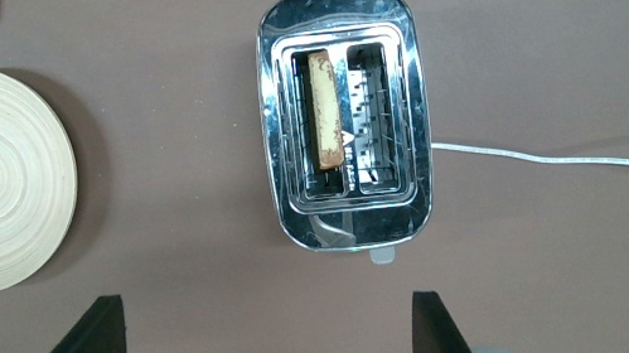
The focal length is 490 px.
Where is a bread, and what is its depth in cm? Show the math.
Position in the image: (324, 107)
Endpoints: (319, 52), (332, 167)
Size in pixels = √((332 - 319)² + (167 - 52)²) = 116 px
Real size ≈ 10.8 cm
Depth = focal length × real size / size in pixels = 490 × 10.8 / 116 = 45.6 cm
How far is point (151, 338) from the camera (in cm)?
66.4
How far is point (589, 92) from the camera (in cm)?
61.1
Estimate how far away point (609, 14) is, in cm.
60.5
